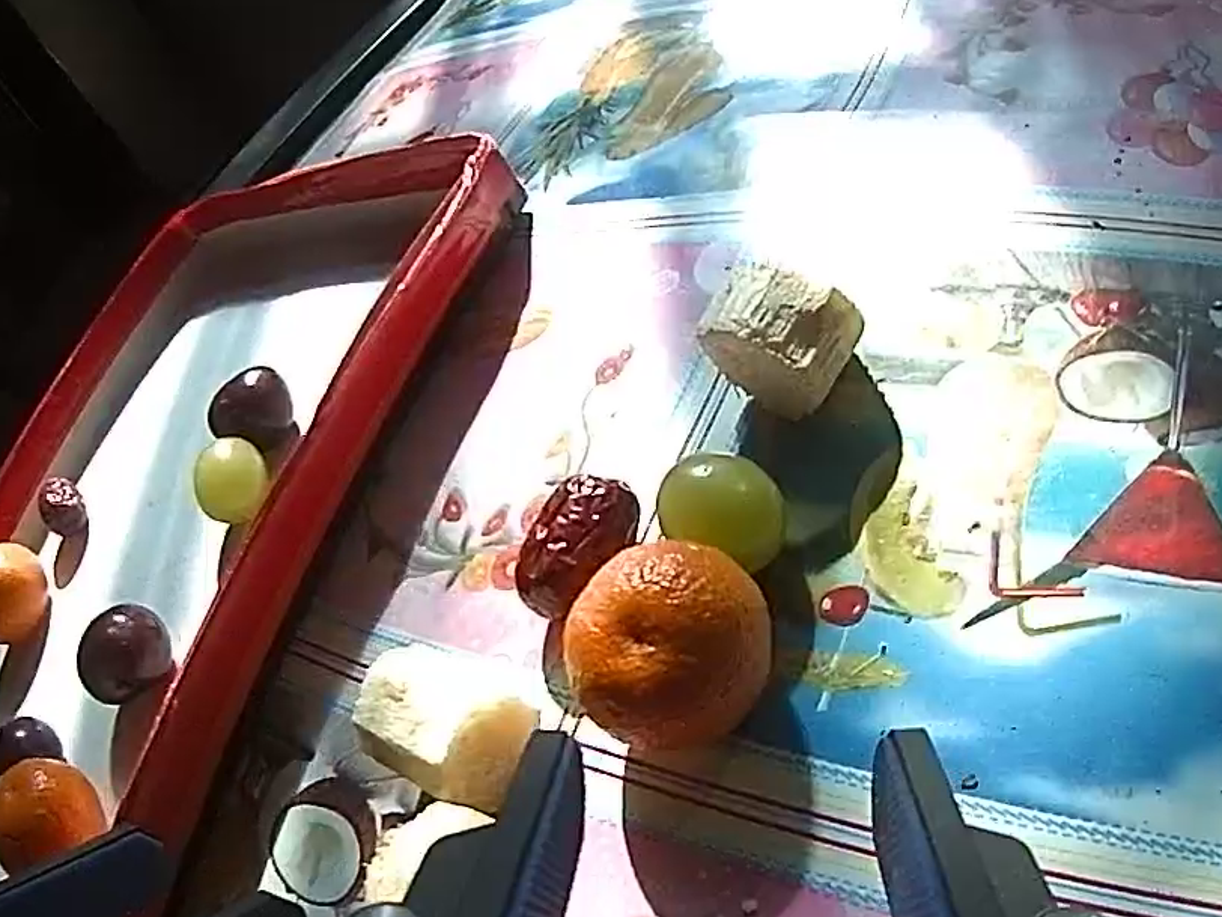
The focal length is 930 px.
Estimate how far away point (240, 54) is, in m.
1.527
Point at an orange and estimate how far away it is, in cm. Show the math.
Pixel: (668, 640)
Endpoints: (614, 735), (726, 553)
Apparent size = √((726 − 614)² + (735 − 553)²) = 214 px
Actual size ≈ 3.6 cm
Distance = focal length × actual size / apparent size = 930 × 3.6 / 214 = 15.6 cm
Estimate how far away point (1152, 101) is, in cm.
21.8
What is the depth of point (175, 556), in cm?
25.5
